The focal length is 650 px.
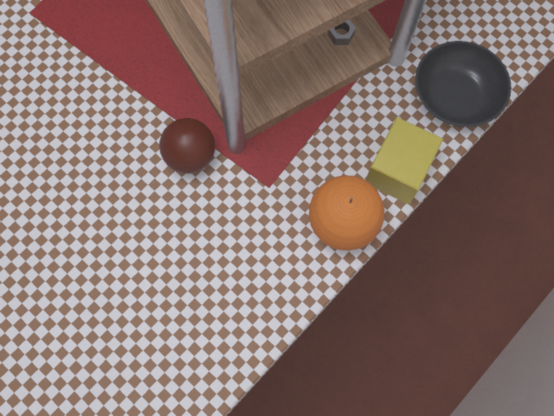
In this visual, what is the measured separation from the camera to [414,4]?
61.9 centimetres

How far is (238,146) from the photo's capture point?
677 millimetres

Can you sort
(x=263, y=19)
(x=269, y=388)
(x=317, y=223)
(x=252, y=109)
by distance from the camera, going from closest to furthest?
1. (x=263, y=19)
2. (x=317, y=223)
3. (x=252, y=109)
4. (x=269, y=388)

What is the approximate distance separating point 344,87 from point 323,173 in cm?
10.3

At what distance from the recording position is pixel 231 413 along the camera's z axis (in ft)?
4.370

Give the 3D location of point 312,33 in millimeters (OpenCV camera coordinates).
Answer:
(32, -153, 573)

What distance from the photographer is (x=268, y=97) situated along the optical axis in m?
0.696

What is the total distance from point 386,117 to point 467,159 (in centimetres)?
85.7

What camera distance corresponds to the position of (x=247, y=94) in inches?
27.43

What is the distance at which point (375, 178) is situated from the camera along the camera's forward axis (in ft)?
2.168

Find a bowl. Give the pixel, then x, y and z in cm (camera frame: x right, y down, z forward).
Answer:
[463,83], at (20.6, -13.7, 72.0)

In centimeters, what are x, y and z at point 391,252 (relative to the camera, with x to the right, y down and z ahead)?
(25.3, 9.8, 143.8)

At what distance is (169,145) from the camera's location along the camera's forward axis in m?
0.641

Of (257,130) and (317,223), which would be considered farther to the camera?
(257,130)

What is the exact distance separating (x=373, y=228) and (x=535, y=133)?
1.063m

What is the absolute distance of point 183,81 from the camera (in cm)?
72.0

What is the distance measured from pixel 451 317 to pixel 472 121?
2.591ft

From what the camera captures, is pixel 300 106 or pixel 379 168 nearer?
pixel 379 168

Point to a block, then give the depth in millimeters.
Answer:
[403,160], 644 millimeters
